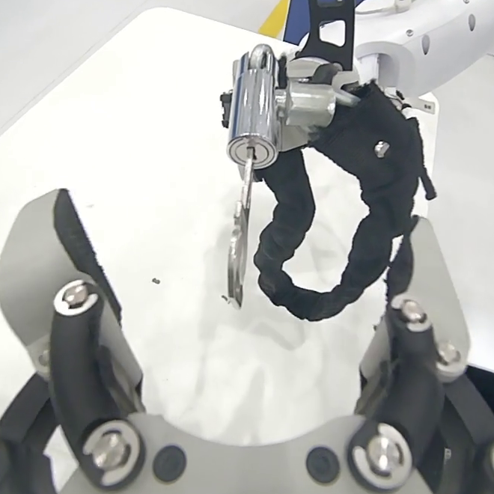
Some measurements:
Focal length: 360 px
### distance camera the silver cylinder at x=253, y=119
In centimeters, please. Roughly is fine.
I'd say 13 centimeters.

